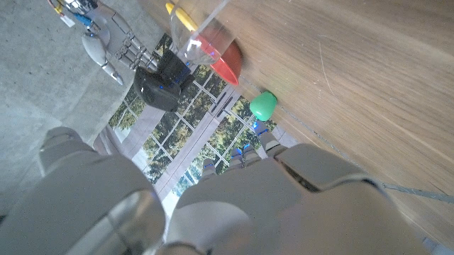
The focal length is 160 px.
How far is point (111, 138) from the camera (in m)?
1.087
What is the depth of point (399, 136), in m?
0.210
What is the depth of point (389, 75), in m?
0.156
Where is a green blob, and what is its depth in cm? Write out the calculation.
Position in the image: (262, 105)
Edges: (256, 97), (271, 113)
Size in pixels = sqrt((271 - 256)^2 + (113 - 97)^2) = 22 px
Physical size ≈ 5.9 cm
Distance = focal length * physical size / size in pixels = 160 * 5.9 / 22 = 42.9 cm
